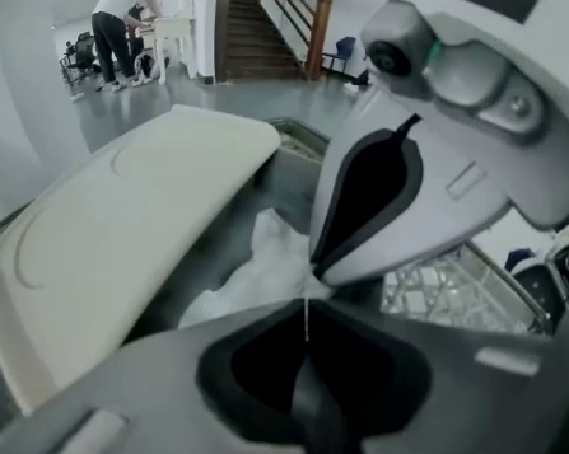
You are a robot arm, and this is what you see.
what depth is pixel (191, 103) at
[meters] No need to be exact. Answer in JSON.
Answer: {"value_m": 1.4}
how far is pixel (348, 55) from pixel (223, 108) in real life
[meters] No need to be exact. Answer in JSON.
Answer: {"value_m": 3.1}
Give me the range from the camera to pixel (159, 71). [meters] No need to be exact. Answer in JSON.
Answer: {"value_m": 1.8}
